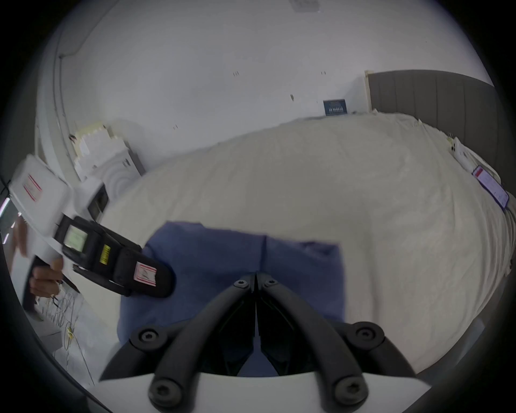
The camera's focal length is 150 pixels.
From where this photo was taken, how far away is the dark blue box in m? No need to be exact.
Looks like 0.88 metres.

